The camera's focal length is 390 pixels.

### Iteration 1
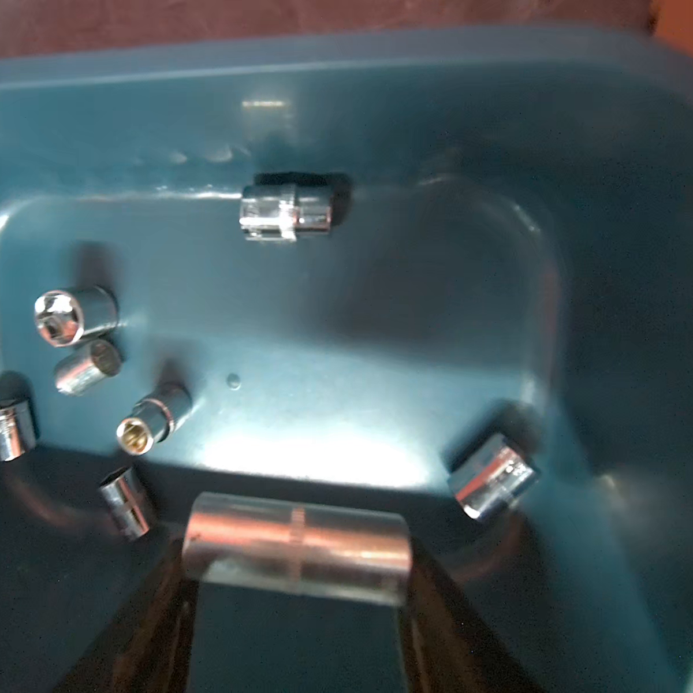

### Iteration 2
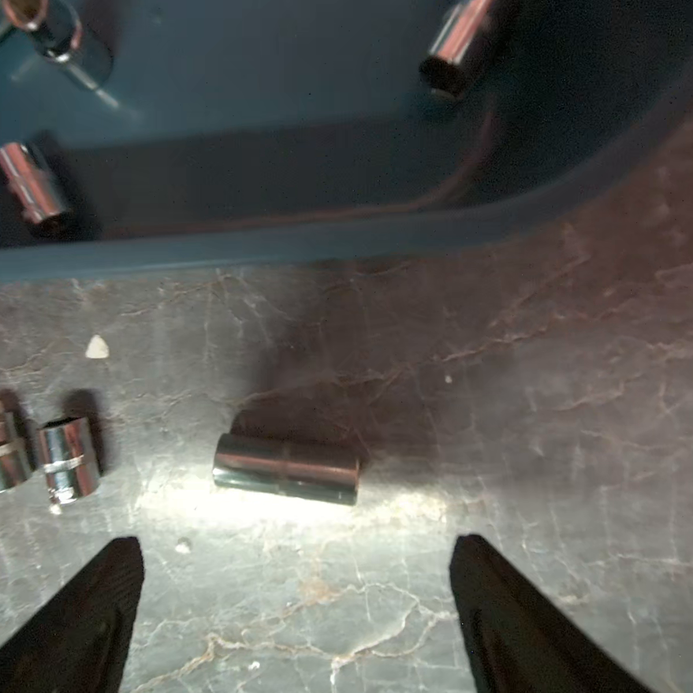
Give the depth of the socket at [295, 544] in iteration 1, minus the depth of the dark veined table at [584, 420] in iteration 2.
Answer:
-4.8cm
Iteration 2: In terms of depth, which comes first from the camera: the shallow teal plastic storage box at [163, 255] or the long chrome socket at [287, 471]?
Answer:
the shallow teal plastic storage box
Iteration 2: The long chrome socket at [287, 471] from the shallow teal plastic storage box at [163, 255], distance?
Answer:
8.6cm
